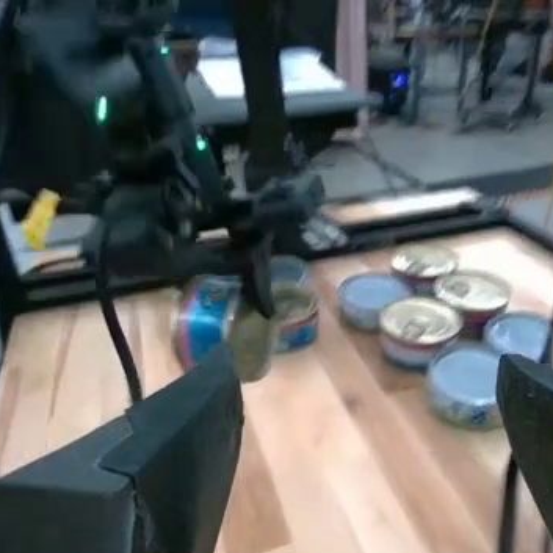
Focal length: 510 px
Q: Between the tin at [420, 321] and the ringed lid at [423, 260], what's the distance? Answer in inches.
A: 5.5
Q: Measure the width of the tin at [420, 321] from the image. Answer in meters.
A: 0.078
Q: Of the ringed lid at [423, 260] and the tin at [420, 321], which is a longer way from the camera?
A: ringed lid
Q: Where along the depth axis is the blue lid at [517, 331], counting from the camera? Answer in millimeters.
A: 525
